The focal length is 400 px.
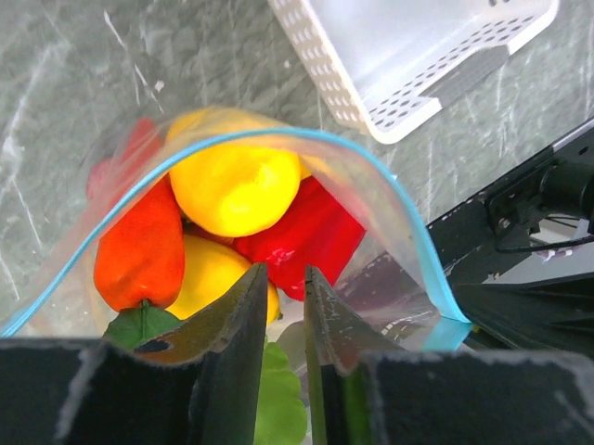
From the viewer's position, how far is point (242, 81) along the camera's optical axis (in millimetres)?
349

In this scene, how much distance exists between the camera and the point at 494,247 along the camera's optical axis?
19.61 inches

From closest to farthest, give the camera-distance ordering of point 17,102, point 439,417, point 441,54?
point 439,417 < point 17,102 < point 441,54

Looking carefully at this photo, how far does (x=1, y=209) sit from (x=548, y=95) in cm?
57.1

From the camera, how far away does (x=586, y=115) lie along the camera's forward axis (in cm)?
49.9

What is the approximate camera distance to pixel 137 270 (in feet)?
0.62

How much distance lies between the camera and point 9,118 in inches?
11.83

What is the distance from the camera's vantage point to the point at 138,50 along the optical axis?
31.7 centimetres

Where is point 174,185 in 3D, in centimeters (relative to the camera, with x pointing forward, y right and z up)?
(22.7, -6.9, 2.1)

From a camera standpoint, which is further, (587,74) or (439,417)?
(587,74)

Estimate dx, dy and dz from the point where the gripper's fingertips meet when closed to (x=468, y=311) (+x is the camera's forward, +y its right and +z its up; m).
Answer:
(0.018, 0.076, -0.019)

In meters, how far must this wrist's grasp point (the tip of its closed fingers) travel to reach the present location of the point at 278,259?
0.11

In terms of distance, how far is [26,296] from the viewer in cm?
33.3

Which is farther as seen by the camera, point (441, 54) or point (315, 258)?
point (441, 54)

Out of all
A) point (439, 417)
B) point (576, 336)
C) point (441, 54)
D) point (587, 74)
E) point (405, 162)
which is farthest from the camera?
point (587, 74)

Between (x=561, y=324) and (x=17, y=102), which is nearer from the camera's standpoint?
(x=561, y=324)

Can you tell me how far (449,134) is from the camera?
435 mm

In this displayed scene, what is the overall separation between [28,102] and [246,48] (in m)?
0.17

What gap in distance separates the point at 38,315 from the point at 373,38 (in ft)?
1.28

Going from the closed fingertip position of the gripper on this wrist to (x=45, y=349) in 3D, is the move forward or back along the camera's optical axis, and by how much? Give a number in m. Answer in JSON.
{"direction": "back", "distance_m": 0.115}

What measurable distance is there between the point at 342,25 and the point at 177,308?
282 millimetres

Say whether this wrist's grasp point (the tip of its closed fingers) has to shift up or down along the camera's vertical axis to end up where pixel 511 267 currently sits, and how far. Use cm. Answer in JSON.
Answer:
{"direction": "down", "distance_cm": 4.1}

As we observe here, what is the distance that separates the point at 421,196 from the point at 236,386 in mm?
394

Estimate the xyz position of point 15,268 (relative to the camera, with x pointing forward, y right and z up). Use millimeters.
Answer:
(328, -231, -38)

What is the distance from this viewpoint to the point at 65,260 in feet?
1.10

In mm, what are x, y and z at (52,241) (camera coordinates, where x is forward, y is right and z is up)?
(332, -202, -16)

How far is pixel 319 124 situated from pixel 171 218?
207mm
